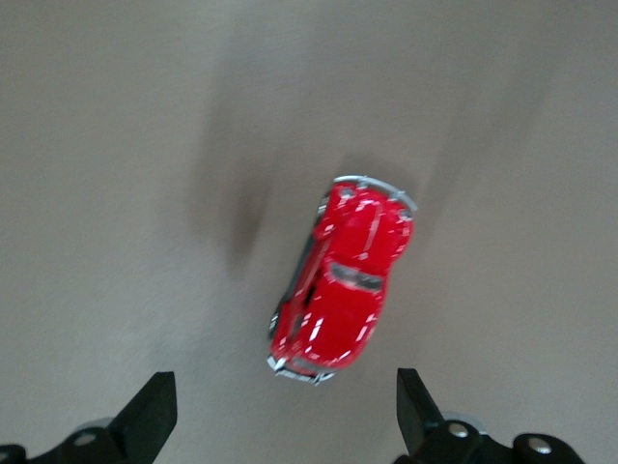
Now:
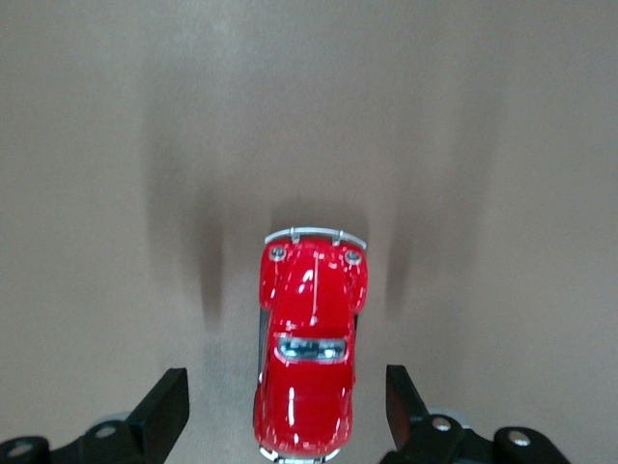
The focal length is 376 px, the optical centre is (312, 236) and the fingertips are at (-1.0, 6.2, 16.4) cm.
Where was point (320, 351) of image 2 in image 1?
[361, 281]
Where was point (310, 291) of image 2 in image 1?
[366, 231]
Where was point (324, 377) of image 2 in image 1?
[358, 304]
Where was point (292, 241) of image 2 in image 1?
[357, 186]
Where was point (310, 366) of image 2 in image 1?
[349, 292]
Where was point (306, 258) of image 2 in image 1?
[368, 204]
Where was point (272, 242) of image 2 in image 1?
[342, 182]
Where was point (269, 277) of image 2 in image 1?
[331, 212]
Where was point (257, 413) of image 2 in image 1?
[281, 324]
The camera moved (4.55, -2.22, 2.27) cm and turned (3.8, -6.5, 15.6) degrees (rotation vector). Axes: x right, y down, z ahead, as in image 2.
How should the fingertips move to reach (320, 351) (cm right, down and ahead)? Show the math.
In image 1: (361, 281)
Lens distortion: small
With the camera's turn undone = (361, 281) rotated by (-3.8, 6.5, -15.6) degrees = (420, 286)
Shift in x = 420 - 320 = 100 px
Pixels from centre = 420 - 312 = 108 px
Depth = (focal length * move right - pixels from centre * move ahead) / shift = (376 * 4.55 - 108 * 2.27) / 100 = (1710.8 - 245.16) / 100 = 1465.64 / 100 = 14.7 cm
Right of the camera = (x - centre x) * depth / focal length = (320 - 312) * 14.7 / 376 = 0.3 cm
Down from the camera = (y - centre y) * depth / focal length = (351 - 236) * 14.7 / 376 = 4.5 cm
Offset = (right, down, depth) - fingertips = (0.3, 4.5, 14.7) - (-1.0, 6.2, 16.4) = (1.3, -1.7, -1.7) cm
If I closed now, would that point be between the fingertips? no
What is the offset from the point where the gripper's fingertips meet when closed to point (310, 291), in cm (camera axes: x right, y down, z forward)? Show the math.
In image 1: (366, 231)
Lens distortion: small
With the camera's turn undone = (366, 231) rotated by (-3.8, 6.5, -15.6) degrees = (410, 235)
Shift in x = 410 - 310 = 100 px
Pixels from centre = 410 - 312 = 98 px
Depth = (focal length * move right - pixels from centre * move ahead) / shift = (376 * 4.55 - 98 * 2.27) / 100 = (1710.8 - 222.46) / 100 = 1488.34 / 100 = 14.9 cm
Right of the camera = (x - centre x) * depth / focal length = (310 - 312) * 14.9 / 376 = -0.1 cm
Down from the camera = (y - centre y) * depth / focal length = (291 - 236) * 14.9 / 376 = 2.2 cm
Offset = (right, down, depth) - fingertips = (-0.1, 2.2, 14.9) - (-1.0, 6.2, 16.4) = (0.9, -4.0, -1.5) cm
If I closed now, would that point be between the fingertips? no
